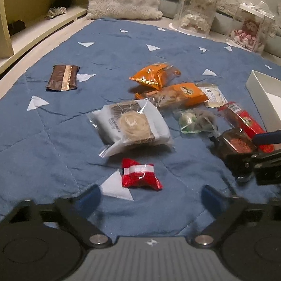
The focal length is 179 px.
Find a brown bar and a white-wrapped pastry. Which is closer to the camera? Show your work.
Brown bar: at (63, 81), depth ≈ 27.4 cm
White-wrapped pastry: at (132, 124), depth ≈ 22.1 cm
Depths: 22.1 < 27.4
Closer: white-wrapped pastry
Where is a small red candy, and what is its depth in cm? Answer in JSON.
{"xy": [140, 174], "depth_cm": 19.7}
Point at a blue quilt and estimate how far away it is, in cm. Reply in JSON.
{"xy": [32, 143], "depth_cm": 19.7}
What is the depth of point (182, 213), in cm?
18.9
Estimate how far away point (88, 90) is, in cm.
28.3
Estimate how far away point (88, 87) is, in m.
0.290
